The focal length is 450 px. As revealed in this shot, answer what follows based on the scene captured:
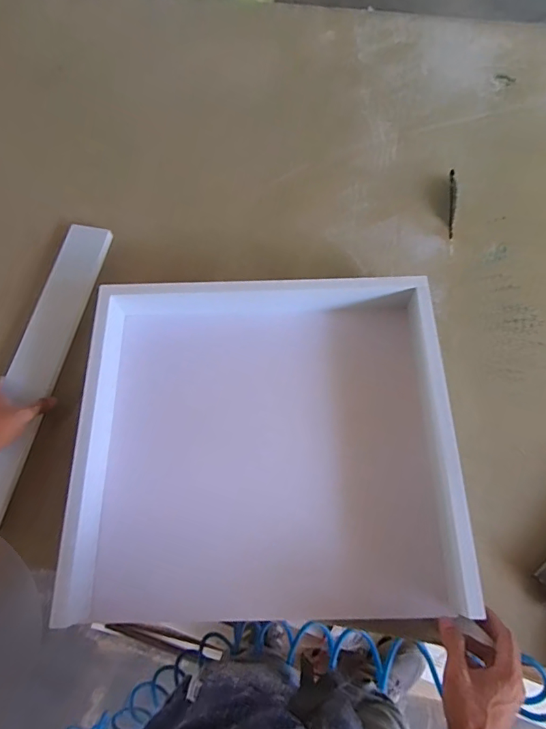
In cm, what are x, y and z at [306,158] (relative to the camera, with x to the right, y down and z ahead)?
(6.4, -39.4, 84.2)

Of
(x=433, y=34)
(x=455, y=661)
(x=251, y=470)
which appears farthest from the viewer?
(x=433, y=34)

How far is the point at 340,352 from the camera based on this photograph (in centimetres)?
70.3

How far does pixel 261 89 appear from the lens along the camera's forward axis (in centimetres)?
91.5

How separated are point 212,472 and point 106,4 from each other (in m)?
1.092

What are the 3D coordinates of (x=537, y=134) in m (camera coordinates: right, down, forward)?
(0.515, -0.450, 0.855)

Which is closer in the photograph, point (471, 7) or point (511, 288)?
point (511, 288)

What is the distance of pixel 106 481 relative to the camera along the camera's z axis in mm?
632

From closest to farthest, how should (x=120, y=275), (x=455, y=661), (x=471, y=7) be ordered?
(x=455, y=661) → (x=120, y=275) → (x=471, y=7)

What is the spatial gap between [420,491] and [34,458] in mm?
567

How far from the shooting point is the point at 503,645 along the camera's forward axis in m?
0.521

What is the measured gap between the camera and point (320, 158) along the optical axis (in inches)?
33.13

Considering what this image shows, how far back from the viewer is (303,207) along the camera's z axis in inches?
31.75

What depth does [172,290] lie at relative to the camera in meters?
0.686

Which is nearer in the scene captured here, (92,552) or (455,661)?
(455,661)

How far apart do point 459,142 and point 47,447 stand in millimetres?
899

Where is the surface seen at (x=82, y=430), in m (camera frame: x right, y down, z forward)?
(-0.253, 0.086, 0.607)

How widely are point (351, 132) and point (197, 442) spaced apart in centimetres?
65.3

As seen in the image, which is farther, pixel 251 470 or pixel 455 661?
pixel 251 470

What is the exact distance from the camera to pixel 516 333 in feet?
2.345

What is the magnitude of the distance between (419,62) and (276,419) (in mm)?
796

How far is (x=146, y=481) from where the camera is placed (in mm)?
643

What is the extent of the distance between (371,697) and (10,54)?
141.6cm
